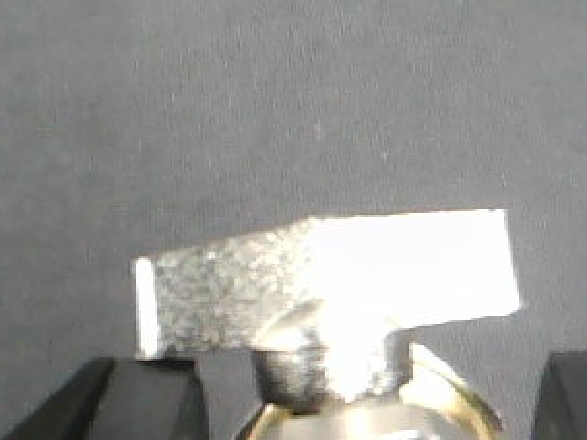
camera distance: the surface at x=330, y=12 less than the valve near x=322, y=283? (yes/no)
No
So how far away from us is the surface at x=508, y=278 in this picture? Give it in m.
It's roughly 0.117 m from the lens.
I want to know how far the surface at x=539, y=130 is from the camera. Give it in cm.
49.8 cm, roughly.
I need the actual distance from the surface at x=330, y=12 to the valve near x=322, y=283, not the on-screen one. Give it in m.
approx 0.450 m
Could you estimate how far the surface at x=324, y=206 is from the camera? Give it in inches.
19.3 in or so.
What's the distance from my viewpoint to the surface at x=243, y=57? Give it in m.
Roughly 0.532 m from the viewpoint.
